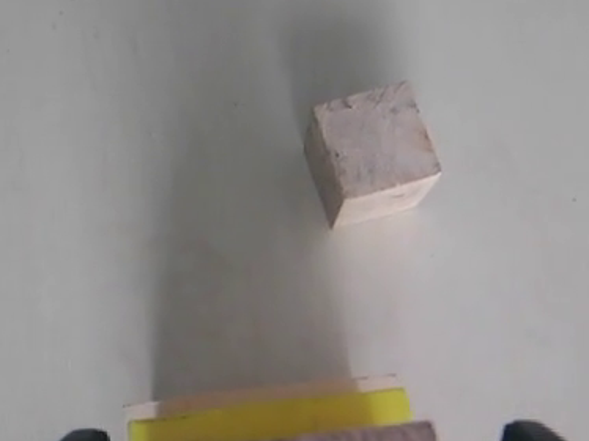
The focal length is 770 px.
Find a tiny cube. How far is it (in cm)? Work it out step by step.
Location: (370, 155)
Opposite edges: (355, 94), (387, 213)
Apparent span = √((387 − 355)² + (213 − 94)²) = 123 px
Physical span ≈ 4.9 cm
Depth = focal length × physical span ÷ apparent span = 770 × 4.9 ÷ 123 = 30.7 cm
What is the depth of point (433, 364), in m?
0.313
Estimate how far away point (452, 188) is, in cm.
33.1
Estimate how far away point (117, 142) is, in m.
0.326
